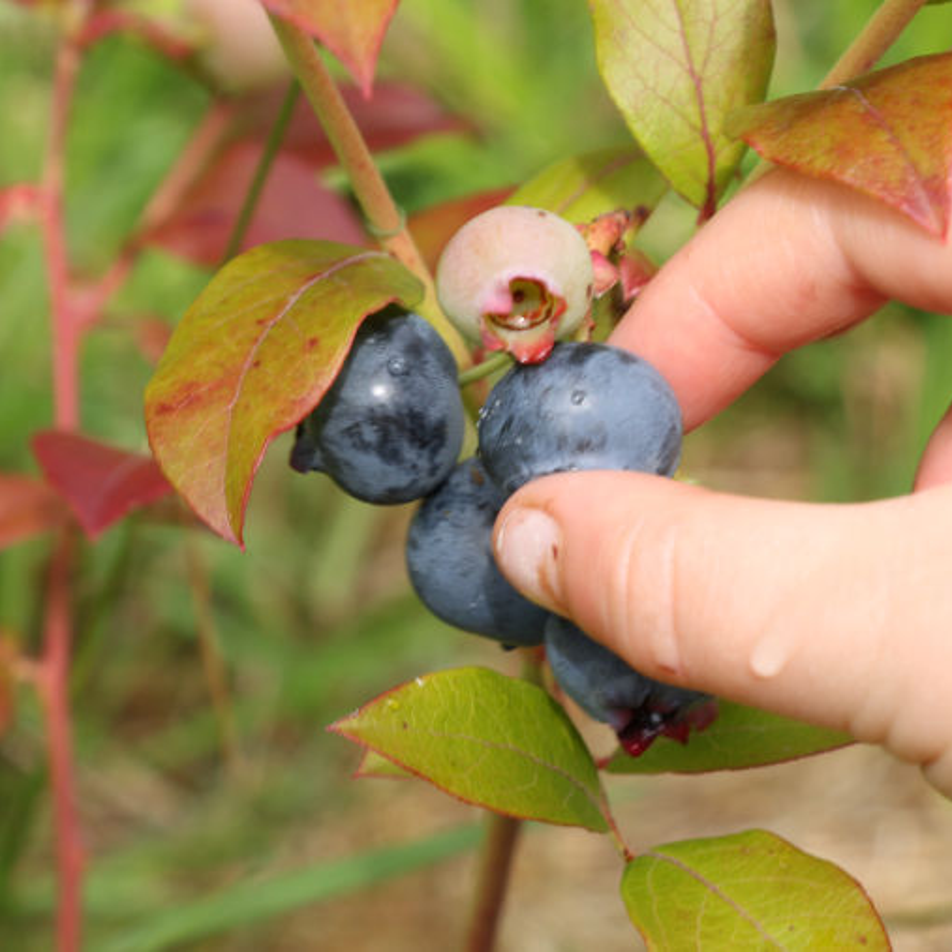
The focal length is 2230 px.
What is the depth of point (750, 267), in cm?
19.0
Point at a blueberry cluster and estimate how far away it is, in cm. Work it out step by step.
Position in the image: (466, 496)
Edge pixels: (368, 320), (691, 729)
Apparent size = √((691 − 368)² + (729 − 320)²) = 521 px
True size ≈ 4.0 cm
Depth = focal length × true size ÷ apparent size = 2230 × 4.0 ÷ 521 = 17.1 cm
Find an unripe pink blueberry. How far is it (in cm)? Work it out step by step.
Position in the image: (517, 280)
Edge pixels: (438, 276), (594, 282)
Apparent size = √((594 − 438)² + (282 − 276)²) = 156 px
True size ≈ 1.2 cm
Depth = focal length × true size ÷ apparent size = 2230 × 1.2 ÷ 156 = 17.2 cm
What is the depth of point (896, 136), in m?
0.16
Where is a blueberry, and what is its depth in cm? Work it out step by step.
Position in the image: (579, 417)
Edge pixels: (477, 429), (678, 406)
Apparent size = √((678 − 477)² + (429 − 406)²) = 202 px
True size ≈ 1.5 cm
Depth = focal length × true size ÷ apparent size = 2230 × 1.5 ÷ 202 = 16.6 cm
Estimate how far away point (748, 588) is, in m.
0.16
